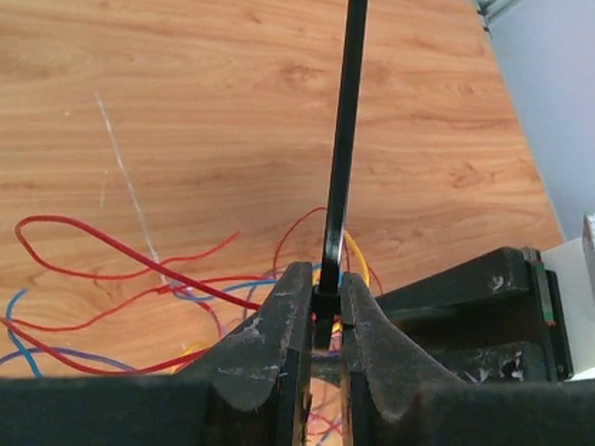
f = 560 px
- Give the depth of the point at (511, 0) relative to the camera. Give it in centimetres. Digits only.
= 82.9
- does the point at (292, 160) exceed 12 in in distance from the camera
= Yes
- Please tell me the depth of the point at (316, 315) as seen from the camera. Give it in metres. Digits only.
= 0.136
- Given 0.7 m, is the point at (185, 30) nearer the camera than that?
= Yes
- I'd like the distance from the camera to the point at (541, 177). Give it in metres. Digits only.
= 0.746
